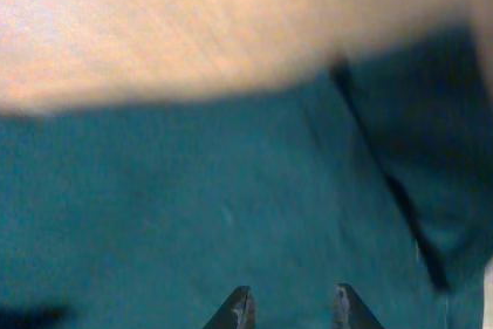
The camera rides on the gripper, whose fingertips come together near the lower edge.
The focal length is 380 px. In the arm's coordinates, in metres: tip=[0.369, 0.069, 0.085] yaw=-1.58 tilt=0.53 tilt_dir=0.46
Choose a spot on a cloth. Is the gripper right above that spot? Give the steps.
Cloth: at (128, 207)
Spot straight below the gripper: (342, 255)
Error right in the image ≈ -0.121 m
Error up in the image ≈ 0.021 m
Image right, in the arm's axes = (cos(yaw), sin(yaw)) = (cos(-1.58), sin(-1.58)) = (-0.009, -1.000)
Image up, in the arm's axes = (-sin(yaw), cos(yaw)) = (1.000, -0.009)
Move = error right · image right + error up · image up = -0.121 · (-0.009, -1.000) + 0.021 · (1.000, -0.009) = (0.022, 0.121) m
Target = tip + move = (0.369, 0.069) + (0.022, 0.121) = (0.391, 0.190) m
Length of the move = √(0.022² + 0.121²) = 0.123 m
Lined up (within 0.02 m)? 0.123 ≥ 0.02, so no
